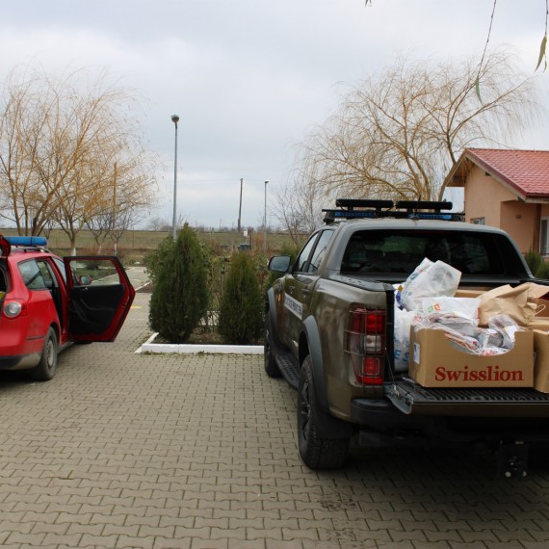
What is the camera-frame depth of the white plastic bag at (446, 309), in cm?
373.2
